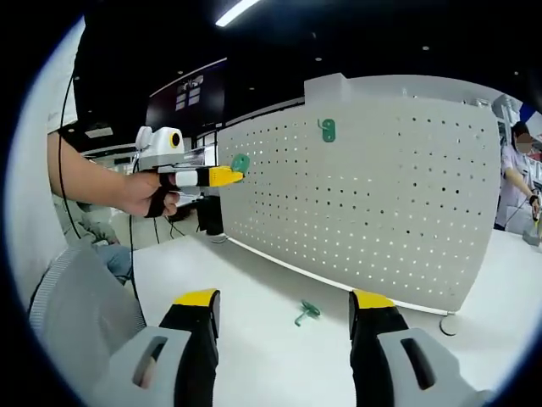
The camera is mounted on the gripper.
### How far apart are the white table at (x=254, y=356) and the spare hook at (x=307, y=312) in real space, point to point? Answer in centimeters. Answer in JSON.
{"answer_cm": 12.9}

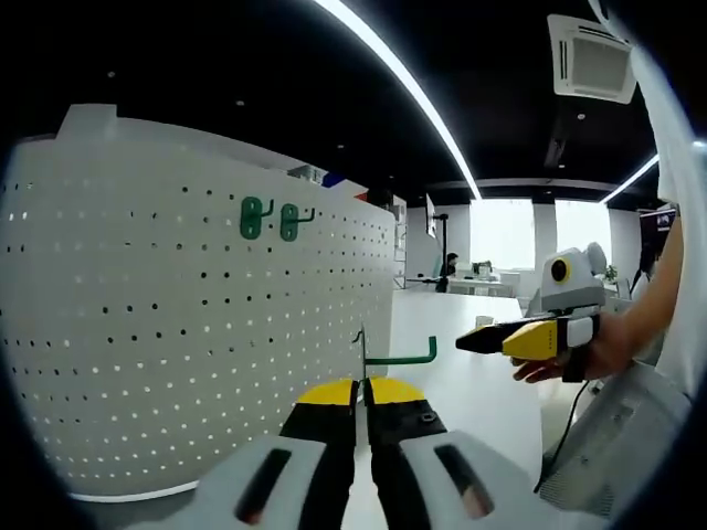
### How far apart are the table at (x=475, y=387) and the white pegboard at (x=166, y=320) in real space, point to point? Answer in centimeters. Answer in JSON.
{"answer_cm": 55.8}

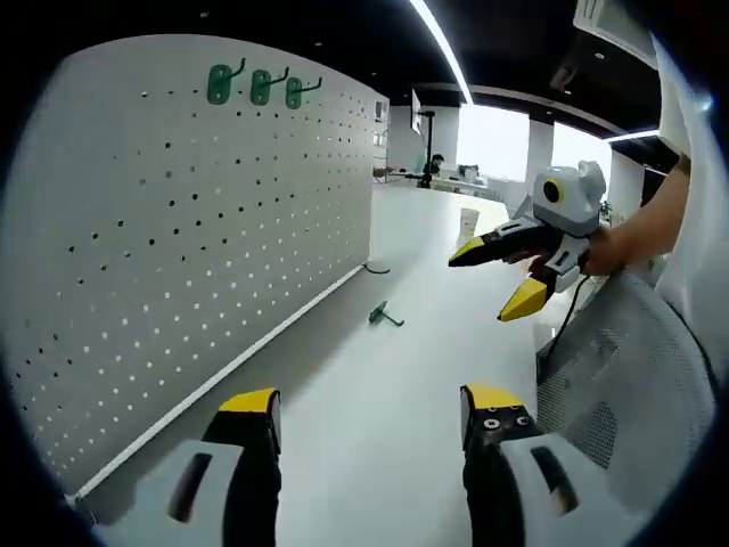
### How far apart are the white perforated mounting plate at (x=171, y=241) and pixel (x=435, y=333) in real space, point to point? Answer in centimeters. Answer in JSON.
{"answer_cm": 34.2}

